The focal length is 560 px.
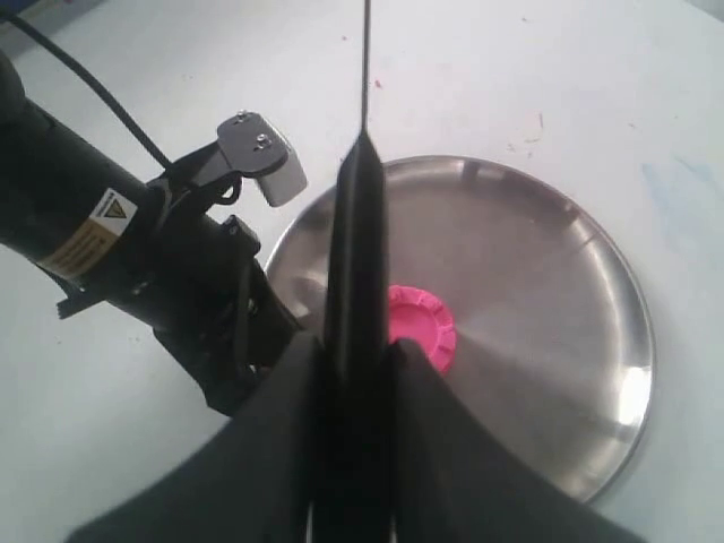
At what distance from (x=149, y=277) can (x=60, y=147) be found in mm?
67

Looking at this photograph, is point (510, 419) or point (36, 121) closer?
point (36, 121)

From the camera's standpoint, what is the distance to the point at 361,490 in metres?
0.10

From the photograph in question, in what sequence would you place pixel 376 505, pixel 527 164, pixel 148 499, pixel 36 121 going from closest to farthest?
1. pixel 148 499
2. pixel 376 505
3. pixel 36 121
4. pixel 527 164

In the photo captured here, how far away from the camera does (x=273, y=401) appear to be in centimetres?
9.1

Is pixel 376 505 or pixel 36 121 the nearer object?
pixel 376 505

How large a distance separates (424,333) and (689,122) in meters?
0.30

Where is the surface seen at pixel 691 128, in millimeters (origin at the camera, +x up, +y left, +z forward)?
(98, -275, 467)

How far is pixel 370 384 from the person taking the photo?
110 millimetres

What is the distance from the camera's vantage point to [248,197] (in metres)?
0.45

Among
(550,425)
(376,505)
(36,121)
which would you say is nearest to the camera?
(376,505)

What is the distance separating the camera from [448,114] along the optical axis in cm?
48.7

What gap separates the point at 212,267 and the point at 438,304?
0.533 ft

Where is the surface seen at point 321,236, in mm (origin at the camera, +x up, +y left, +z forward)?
(7, 29, 419)

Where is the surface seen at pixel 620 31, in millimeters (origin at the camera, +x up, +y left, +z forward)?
(202, -244, 527)

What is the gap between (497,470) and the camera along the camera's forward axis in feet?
0.24

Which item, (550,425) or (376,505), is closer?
(376,505)

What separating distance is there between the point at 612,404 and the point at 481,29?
14.13 inches

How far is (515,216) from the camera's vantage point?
42.3 centimetres

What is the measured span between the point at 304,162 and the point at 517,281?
19.8cm

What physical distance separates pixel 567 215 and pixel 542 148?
7.3 cm

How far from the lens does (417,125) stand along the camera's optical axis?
1.583ft

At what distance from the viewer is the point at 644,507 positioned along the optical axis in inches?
13.04
